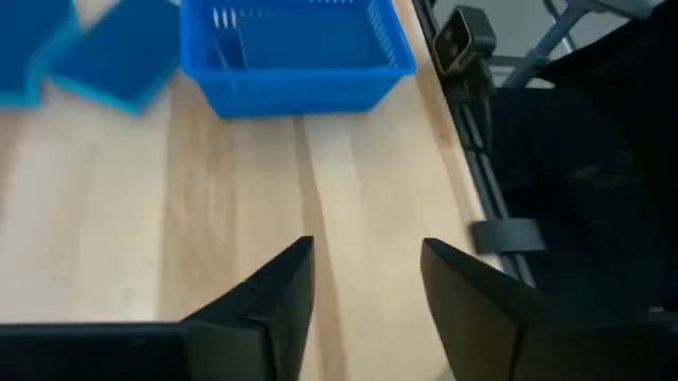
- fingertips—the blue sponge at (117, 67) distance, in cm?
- The separation between the fingertips and the blue sponge at (117, 67) measures 25.5 centimetres.
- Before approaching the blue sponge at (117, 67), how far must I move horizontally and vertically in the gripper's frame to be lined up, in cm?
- In the gripper frame, pointing the fingers straight at the blue sponge at (117, 67) calls for a shift of 17.8 centimetres to the left and 5.8 centimetres up.
